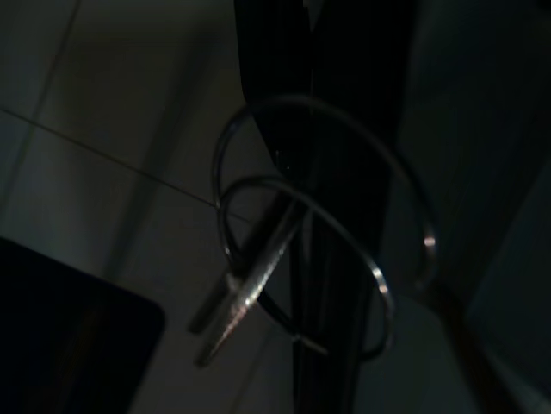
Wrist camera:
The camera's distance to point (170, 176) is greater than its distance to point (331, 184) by 0.575m.
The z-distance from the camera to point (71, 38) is 0.786m.
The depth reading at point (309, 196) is 0.118m.
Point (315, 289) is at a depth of 0.124m.
